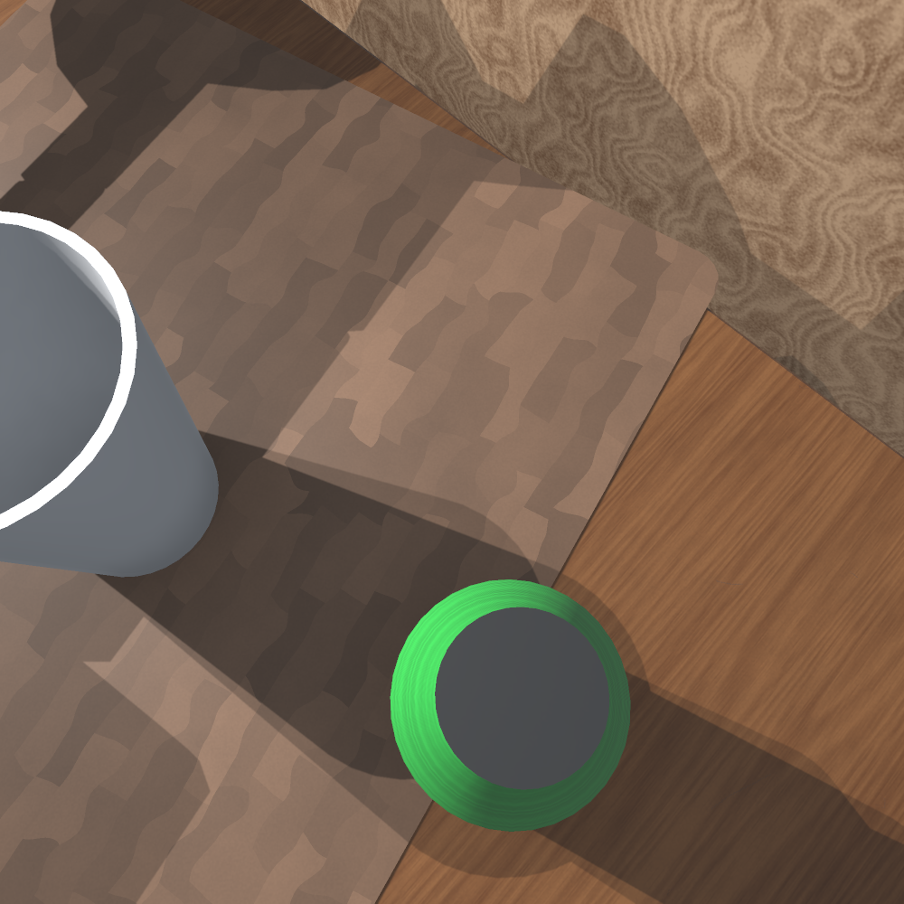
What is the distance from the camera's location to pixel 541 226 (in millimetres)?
289

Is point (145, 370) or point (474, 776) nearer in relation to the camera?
point (474, 776)

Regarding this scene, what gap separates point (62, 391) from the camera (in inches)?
9.26

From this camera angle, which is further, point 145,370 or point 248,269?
point 248,269

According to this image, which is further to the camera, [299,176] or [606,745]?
[299,176]

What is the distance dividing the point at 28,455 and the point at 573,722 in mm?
188

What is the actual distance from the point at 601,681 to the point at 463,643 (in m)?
0.025

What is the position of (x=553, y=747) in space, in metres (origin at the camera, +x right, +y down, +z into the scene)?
(0.017, 0.050, 0.132)

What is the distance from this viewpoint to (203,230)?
289 mm

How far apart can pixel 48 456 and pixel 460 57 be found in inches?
23.75

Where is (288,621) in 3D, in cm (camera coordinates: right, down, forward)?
(-5.1, 5.3, 24.3)

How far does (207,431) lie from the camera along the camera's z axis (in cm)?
26.4

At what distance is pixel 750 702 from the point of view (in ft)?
0.772

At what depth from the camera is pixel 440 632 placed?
0.160m

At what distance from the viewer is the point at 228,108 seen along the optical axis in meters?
0.307

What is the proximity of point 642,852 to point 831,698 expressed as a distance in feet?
0.239

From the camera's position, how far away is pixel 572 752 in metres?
0.132
